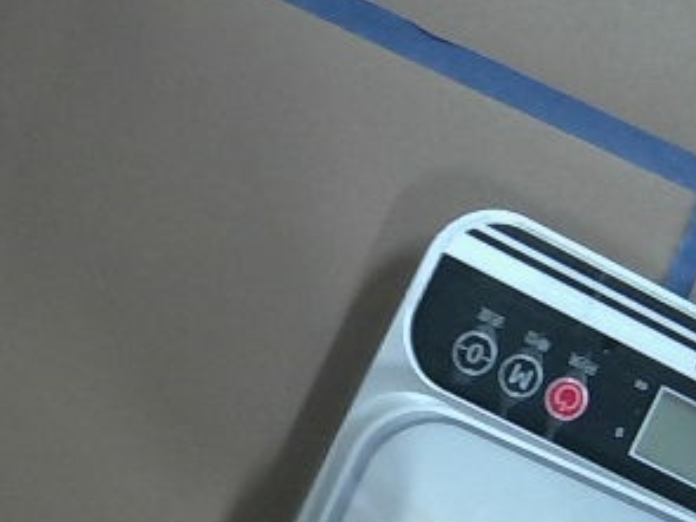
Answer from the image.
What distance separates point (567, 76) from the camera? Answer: Approximately 32.4 cm.
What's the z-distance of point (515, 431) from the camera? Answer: 29.9 cm.
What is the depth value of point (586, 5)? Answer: Estimated at 32.6 cm.
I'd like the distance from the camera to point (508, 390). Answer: Estimated at 29.9 cm.
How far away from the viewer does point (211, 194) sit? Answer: The camera is 30.3 cm from point (211, 194).
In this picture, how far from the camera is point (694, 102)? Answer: I'd estimate 33.2 cm.
